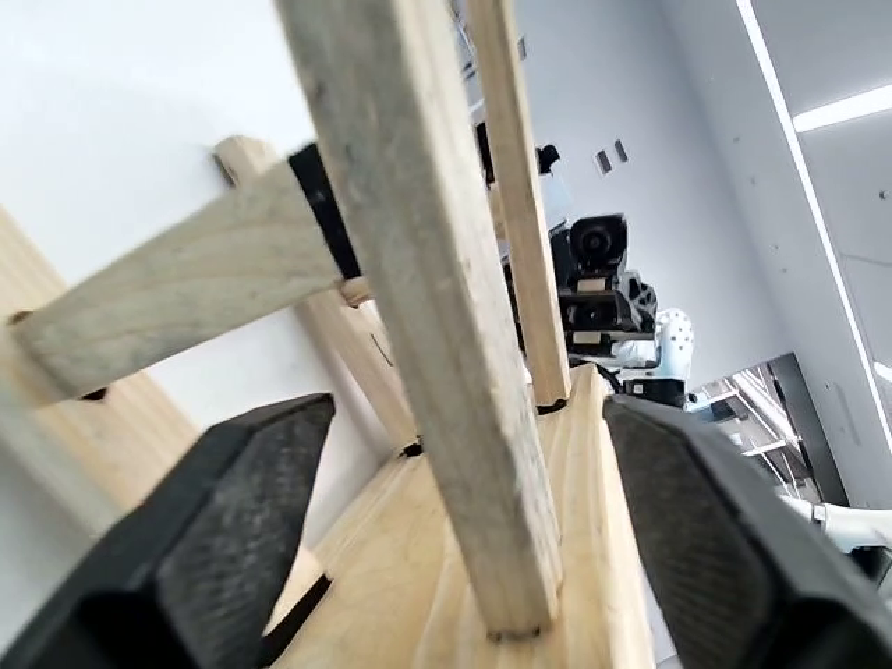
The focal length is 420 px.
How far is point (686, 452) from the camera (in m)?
0.067
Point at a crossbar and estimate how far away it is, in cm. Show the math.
Location: (169, 293)
Edge pixels: (147, 242), (198, 343)
Size in the image = sqrt((198 - 147)^2 + (343 - 242)^2) = 113 px
True size ≈ 2.6 cm
Depth = focal length * true size / size in the image = 420 * 2.6 / 113 = 9.7 cm
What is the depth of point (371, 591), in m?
0.127
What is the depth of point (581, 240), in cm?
29.7
